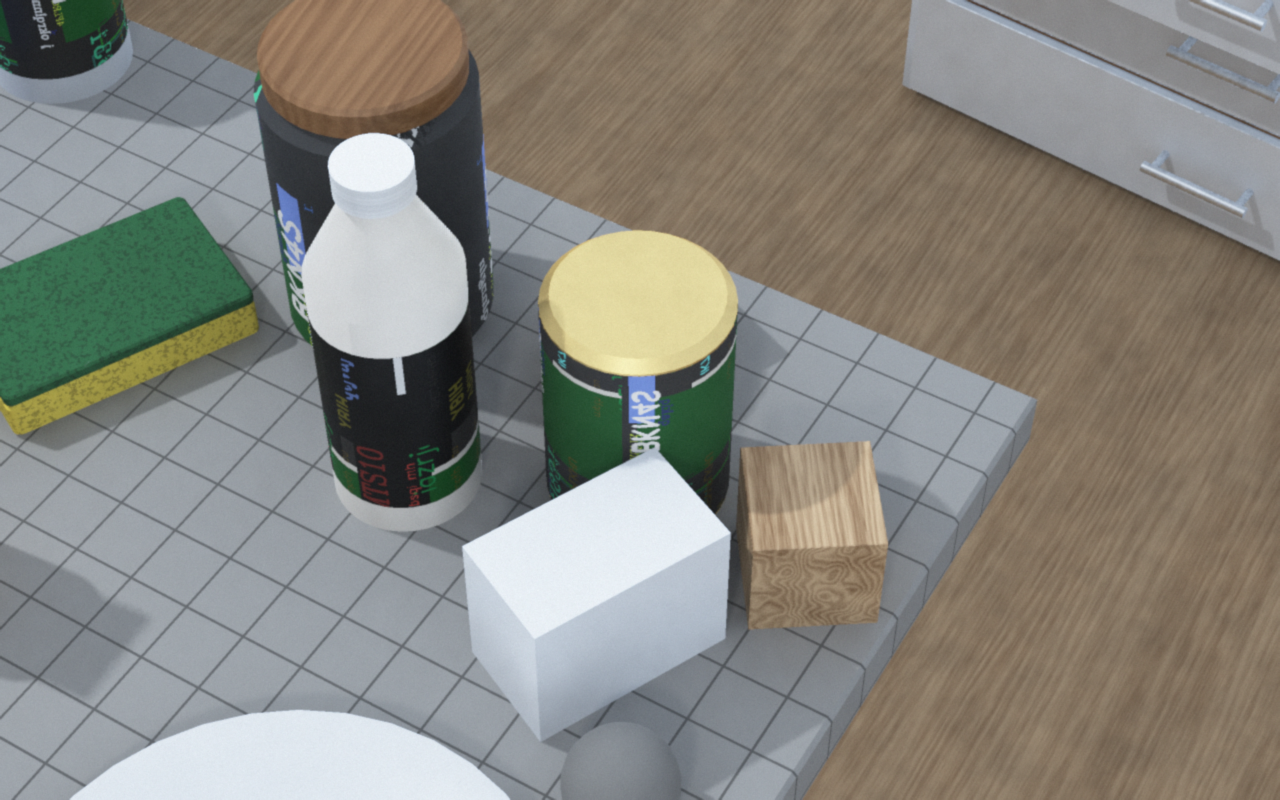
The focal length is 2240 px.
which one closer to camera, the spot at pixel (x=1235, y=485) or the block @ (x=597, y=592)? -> The block @ (x=597, y=592)
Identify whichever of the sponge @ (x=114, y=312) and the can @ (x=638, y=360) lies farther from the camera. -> The sponge
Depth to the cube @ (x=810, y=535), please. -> 826 millimetres
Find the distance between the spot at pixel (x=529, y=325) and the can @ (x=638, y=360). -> 170 millimetres
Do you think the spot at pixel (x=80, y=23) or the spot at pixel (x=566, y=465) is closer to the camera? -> The spot at pixel (x=566, y=465)
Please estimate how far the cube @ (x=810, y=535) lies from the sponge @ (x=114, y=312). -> 316 millimetres
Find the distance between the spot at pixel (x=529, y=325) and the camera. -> 965 millimetres
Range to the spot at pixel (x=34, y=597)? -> 868 millimetres
